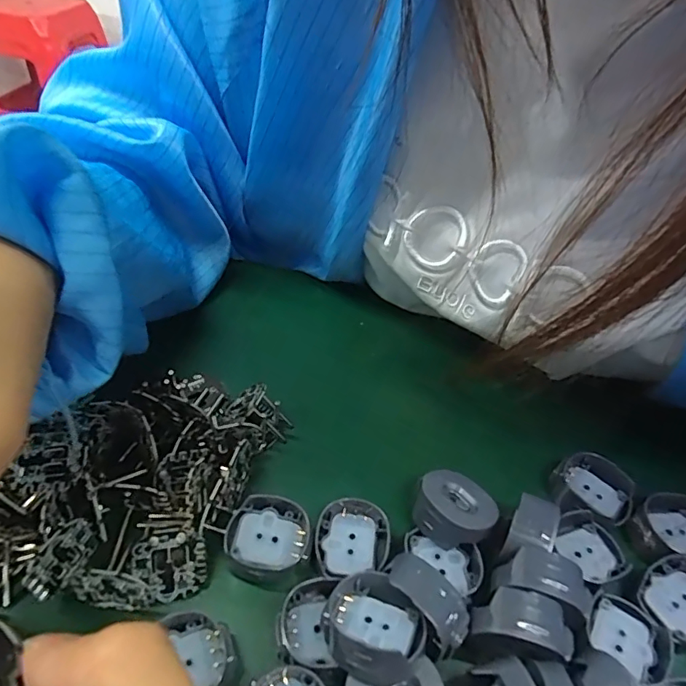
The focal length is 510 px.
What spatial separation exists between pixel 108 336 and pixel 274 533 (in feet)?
0.278

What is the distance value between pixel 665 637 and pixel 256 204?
0.246 m

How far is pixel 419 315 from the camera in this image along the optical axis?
26.5 cm

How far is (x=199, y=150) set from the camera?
0.830 feet

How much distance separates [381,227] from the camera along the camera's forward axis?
0.764ft

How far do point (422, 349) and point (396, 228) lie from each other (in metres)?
0.063

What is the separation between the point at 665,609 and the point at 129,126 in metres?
0.296

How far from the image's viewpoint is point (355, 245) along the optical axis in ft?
0.805

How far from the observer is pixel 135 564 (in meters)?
0.160

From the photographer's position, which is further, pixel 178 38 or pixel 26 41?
pixel 26 41

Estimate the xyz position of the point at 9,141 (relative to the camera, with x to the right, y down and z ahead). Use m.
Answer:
(-0.081, -0.049, 0.125)

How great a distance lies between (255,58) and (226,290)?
4.51 inches

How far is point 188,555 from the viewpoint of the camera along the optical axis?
0.164 m

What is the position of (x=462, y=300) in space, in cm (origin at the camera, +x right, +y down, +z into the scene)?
(5.4, -1.9, 22.8)

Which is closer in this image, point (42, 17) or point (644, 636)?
point (644, 636)

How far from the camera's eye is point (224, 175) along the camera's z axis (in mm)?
259

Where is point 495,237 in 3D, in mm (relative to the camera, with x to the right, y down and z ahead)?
(63, -44, 211)

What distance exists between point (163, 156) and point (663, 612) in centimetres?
26.1

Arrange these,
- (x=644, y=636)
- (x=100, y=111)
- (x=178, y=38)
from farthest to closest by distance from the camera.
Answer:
(x=100, y=111), (x=178, y=38), (x=644, y=636)

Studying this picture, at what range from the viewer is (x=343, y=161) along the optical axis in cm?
22.2

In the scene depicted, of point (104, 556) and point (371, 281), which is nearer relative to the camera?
point (104, 556)

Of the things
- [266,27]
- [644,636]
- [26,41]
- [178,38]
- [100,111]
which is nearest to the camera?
[644,636]

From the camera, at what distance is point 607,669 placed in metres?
0.138
